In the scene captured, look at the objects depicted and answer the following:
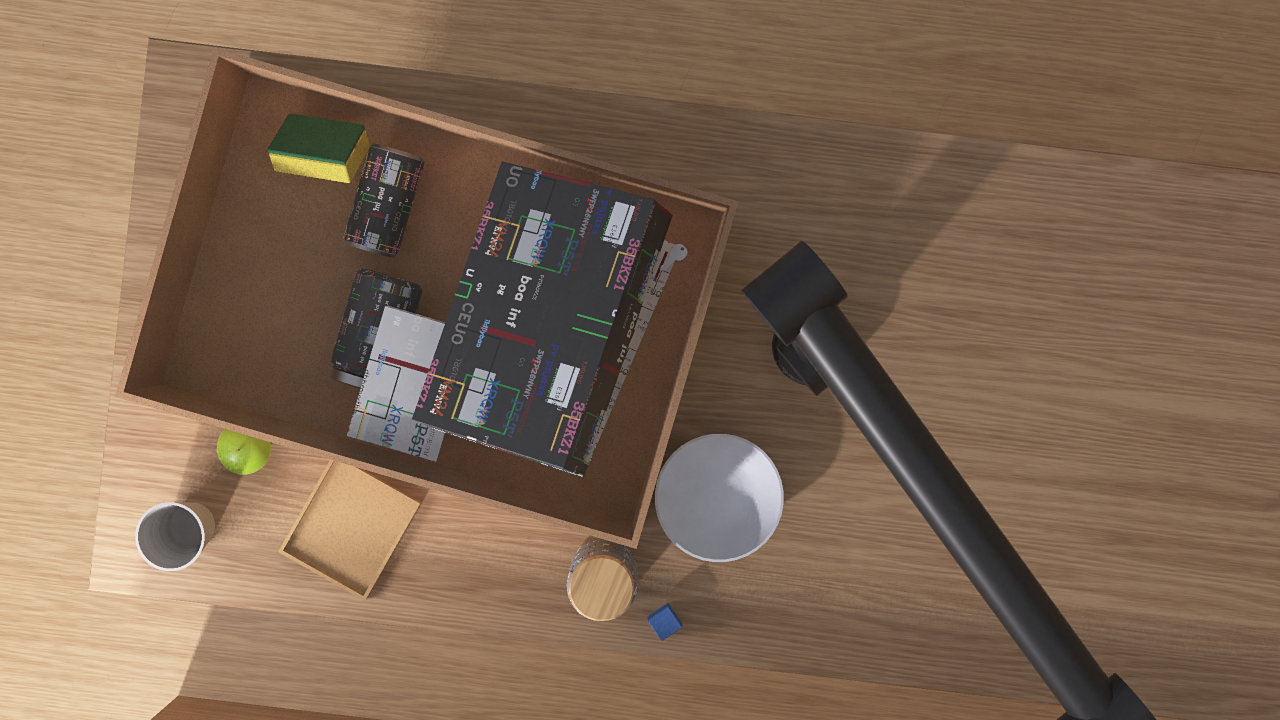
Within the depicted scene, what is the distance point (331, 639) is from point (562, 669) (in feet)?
1.160

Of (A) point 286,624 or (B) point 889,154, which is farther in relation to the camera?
(A) point 286,624

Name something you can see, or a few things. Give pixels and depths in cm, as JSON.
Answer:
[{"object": "jar", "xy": [602, 580], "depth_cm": 213.8}, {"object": "can", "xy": [383, 200], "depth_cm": 219.6}]

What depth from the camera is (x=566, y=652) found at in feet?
9.485

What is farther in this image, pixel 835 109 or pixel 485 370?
pixel 835 109

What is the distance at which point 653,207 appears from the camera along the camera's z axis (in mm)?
2025

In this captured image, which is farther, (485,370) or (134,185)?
(134,185)

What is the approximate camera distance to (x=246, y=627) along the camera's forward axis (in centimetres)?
289.0

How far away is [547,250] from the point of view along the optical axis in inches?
80.90

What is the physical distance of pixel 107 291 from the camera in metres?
2.872

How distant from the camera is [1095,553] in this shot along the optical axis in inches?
89.74

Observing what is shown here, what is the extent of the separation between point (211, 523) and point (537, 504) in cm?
39.5

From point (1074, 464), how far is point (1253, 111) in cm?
86.7

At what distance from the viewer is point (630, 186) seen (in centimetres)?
226.1

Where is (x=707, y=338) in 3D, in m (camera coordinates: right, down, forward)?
(0.080, -0.026, 2.270)

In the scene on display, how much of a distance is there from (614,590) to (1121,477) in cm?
63.1

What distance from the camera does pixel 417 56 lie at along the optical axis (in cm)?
285.9

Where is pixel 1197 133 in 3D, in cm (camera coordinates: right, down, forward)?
(83.7, -34.0, 286.2)
